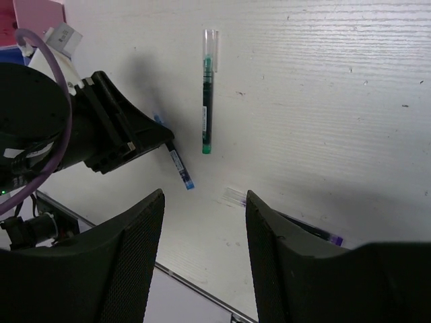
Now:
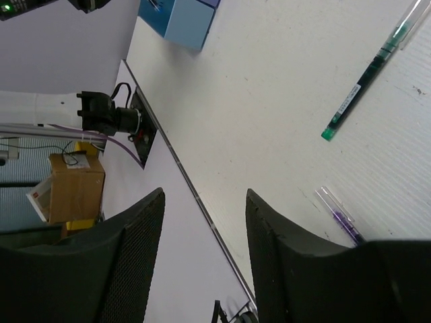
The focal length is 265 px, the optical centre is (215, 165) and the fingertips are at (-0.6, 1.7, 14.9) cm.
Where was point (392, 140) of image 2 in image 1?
[246, 132]
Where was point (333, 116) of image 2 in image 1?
[202, 135]
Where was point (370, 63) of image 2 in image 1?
[203, 89]
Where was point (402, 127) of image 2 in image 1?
[246, 120]
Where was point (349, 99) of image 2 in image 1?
[204, 119]
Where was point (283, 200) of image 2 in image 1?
[208, 215]
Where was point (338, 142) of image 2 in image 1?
[216, 151]
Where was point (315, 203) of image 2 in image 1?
[228, 204]
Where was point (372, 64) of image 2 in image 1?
[204, 89]
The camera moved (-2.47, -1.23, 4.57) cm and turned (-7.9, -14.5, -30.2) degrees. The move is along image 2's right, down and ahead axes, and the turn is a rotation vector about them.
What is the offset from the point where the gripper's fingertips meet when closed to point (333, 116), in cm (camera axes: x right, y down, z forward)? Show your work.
In image 1: (202, 135)
Lens distortion: small
Without the rotation = (202, 135) rotated by (7.9, 14.5, 30.2) degrees = (295, 113)
Shift in x = 295 - 333 = -38 px
Pixels from centre = 295 - 215 = 80 px
Depth = (focal length · move right - pixels from centre · move ahead) / shift = (265 · (-2.47) - 80 · 4.57) / (-38) = (-654.55 - 365.6) / (-38) = -1020.15 / (-38) = 26.8 cm
Right of the camera = (x - centre x) · depth / focal length = (333 - 215) · 26.8 / 265 = 11.9 cm
Down from the camera = (y - centre y) · depth / focal length = (116 - 165) · 26.8 / 265 = -5.0 cm
Offset = (right, down, depth) - fingertips = (11.9, -5.0, 26.8) - (-0.6, 1.7, 14.9) = (12.5, -6.7, 11.9) cm
Between the fingers? no
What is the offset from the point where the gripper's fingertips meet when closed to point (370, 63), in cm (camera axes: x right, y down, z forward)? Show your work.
In image 1: (203, 89)
Lens distortion: small
Without the rotation = (203, 89) rotated by (7.9, 14.5, 30.2) degrees = (323, 68)
Shift in x = 323 - 370 = -47 px
Pixels from centre = 323 - 215 = 108 px
Depth = (focal length · move right - pixels from centre · move ahead) / shift = (265 · (-2.47) - 108 · 4.57) / (-47) = (-654.55 - 493.56) / (-47) = -1148.11 / (-47) = 24.4 cm
Right of the camera ≈ 14.4 cm
Down from the camera ≈ -9.5 cm
Offset = (right, down, depth) - fingertips = (14.4, -9.5, 24.4) - (-0.6, 1.7, 14.9) = (15.0, -11.2, 9.5) cm
Between the fingers? no
